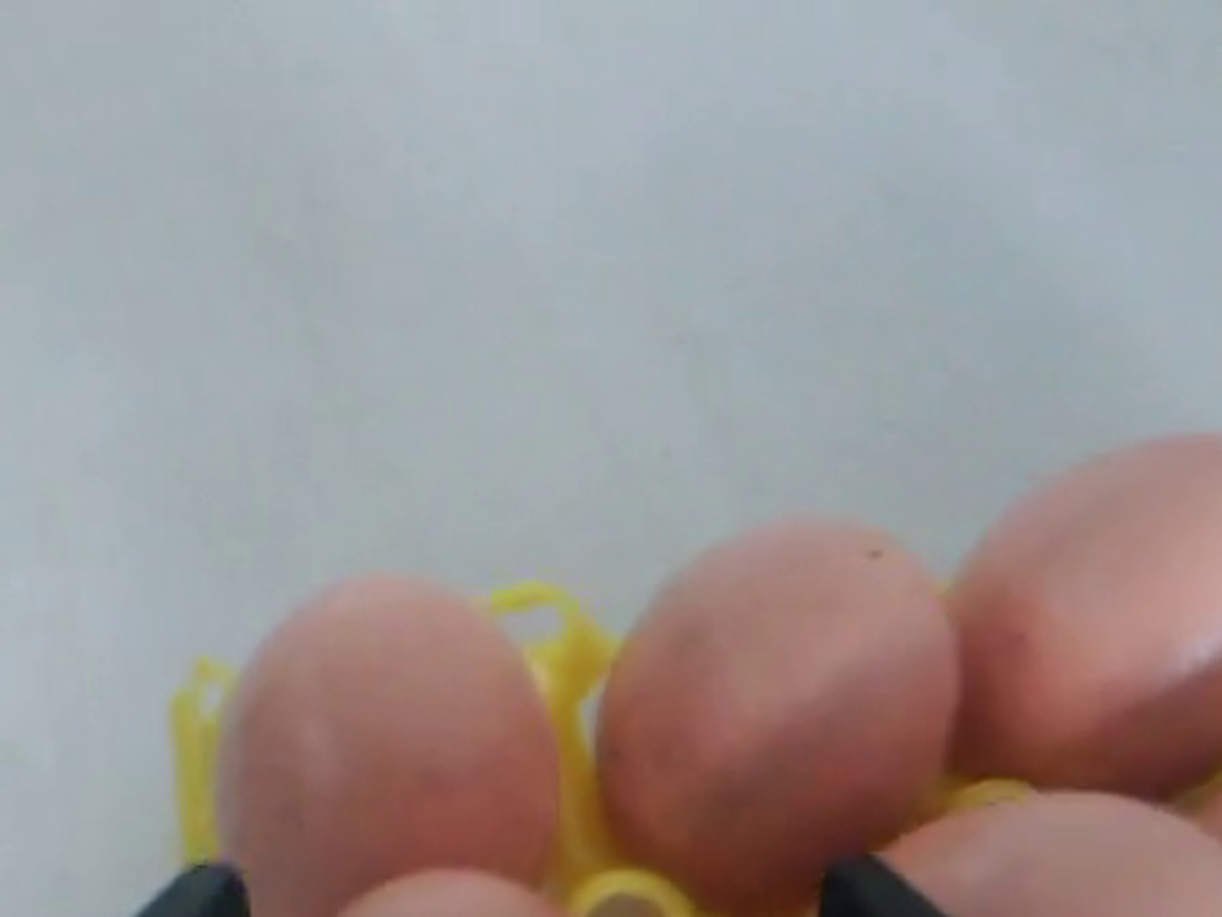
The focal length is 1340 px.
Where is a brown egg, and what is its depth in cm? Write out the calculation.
Position in the image: (778, 702)
Endpoints: (668, 874), (893, 545)
Size in the image = sqrt((893 - 668)^2 + (874 - 545)^2) = 399 px
Actual size: about 5.1 cm
Distance = focal length * actual size / size in the image = 1340 * 5.1 / 399 = 17.1 cm
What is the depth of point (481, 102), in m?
0.368
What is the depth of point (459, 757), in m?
0.155
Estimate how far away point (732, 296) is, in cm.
32.0
